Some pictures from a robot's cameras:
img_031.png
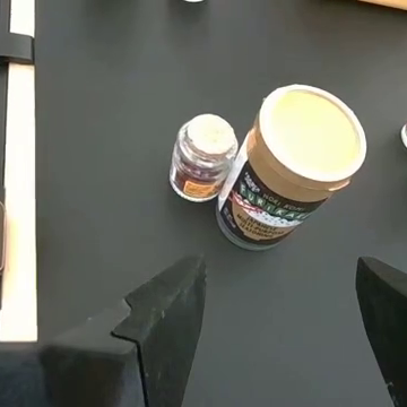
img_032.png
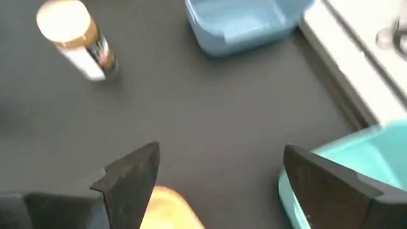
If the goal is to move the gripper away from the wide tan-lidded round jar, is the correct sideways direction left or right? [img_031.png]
left

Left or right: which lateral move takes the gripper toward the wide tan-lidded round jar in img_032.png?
left

